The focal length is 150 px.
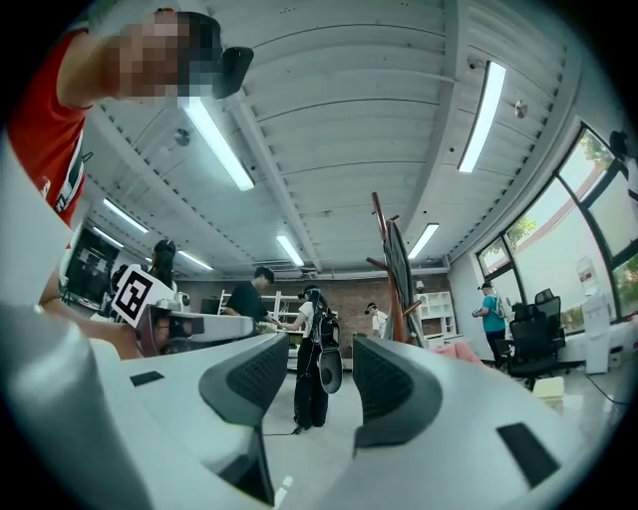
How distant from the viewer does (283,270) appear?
3993mm

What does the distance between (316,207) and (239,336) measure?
2.280 m

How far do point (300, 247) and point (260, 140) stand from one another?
7.456 feet

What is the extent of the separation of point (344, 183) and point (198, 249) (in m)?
3.827

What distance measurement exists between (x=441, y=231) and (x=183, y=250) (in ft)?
19.361

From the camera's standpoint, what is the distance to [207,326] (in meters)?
0.129

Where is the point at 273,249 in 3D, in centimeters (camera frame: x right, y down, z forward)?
(-105.3, -12.6, 336.4)

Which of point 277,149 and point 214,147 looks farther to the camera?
point 277,149

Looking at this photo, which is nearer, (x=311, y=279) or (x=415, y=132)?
(x=415, y=132)

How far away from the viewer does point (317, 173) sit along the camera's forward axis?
1.759 metres

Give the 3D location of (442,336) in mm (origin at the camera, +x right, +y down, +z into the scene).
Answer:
(3047, 2023, 2857)

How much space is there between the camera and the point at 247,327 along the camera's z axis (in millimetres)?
155

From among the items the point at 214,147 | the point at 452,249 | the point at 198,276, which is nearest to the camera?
the point at 214,147

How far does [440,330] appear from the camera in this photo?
304.2cm

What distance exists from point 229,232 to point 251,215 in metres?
0.803

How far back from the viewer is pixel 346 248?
3294 millimetres

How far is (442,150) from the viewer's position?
1123mm

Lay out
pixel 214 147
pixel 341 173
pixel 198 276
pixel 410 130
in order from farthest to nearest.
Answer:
pixel 198 276
pixel 341 173
pixel 410 130
pixel 214 147

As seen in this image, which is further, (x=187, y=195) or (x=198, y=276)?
(x=198, y=276)

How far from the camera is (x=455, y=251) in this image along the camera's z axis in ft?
10.460

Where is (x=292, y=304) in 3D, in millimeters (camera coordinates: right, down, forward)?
(-741, 1359, 3990)

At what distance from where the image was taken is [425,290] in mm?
3539

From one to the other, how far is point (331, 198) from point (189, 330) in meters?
2.210
